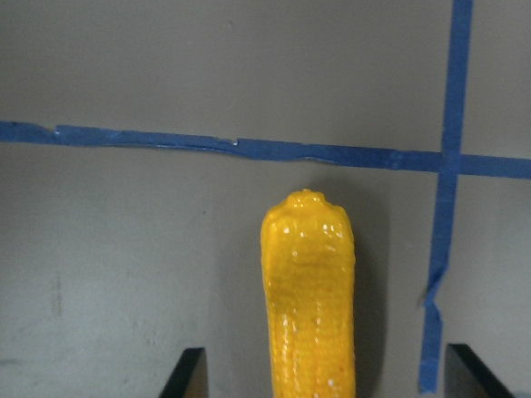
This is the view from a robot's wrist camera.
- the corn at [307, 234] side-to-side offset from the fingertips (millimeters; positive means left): +6
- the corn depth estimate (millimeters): 173
